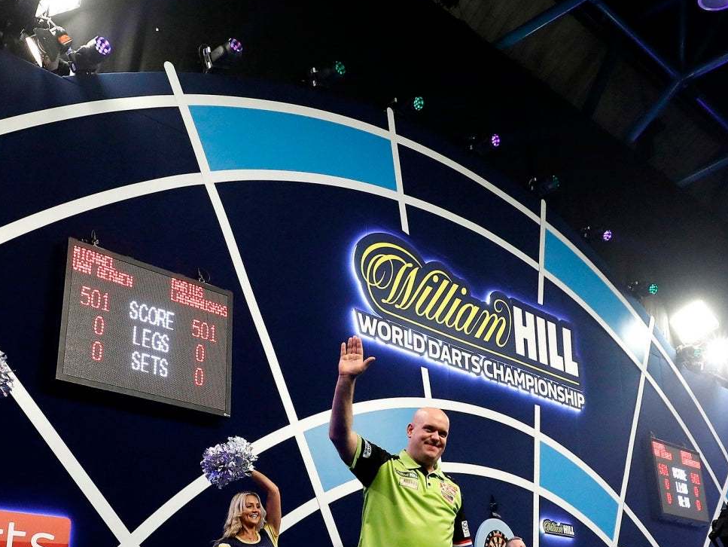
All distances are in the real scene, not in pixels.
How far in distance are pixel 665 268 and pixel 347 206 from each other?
246 inches

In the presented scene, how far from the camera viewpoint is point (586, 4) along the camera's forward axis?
9269 millimetres

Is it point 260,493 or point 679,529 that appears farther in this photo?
point 679,529

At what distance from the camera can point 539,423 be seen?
8909mm

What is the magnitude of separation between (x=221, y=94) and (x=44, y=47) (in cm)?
148

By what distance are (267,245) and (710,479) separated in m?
7.57

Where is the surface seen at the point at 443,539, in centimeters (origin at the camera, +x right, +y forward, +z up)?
(32, 323, -109)

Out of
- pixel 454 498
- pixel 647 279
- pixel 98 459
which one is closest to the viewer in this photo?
pixel 454 498

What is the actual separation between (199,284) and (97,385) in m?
1.18

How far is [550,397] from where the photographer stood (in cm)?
920

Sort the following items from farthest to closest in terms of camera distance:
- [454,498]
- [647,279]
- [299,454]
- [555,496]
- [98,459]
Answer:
[647,279] → [555,496] → [299,454] → [98,459] → [454,498]

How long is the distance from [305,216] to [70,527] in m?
3.40

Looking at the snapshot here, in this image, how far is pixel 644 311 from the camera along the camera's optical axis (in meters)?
11.3

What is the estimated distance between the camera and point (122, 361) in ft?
18.4

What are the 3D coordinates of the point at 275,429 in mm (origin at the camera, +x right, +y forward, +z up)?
(-711, 6485, -1267)

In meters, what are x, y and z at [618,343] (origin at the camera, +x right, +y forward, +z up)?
(3.34, 10.61, -0.94)

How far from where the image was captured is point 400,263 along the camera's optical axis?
26.6 ft

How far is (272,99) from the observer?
7546 mm

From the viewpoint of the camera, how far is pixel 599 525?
29.8 feet

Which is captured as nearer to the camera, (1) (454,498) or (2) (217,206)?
(1) (454,498)

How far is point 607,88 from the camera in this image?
1058 cm

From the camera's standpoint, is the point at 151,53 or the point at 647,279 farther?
the point at 647,279

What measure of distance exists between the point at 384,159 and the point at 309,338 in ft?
7.33
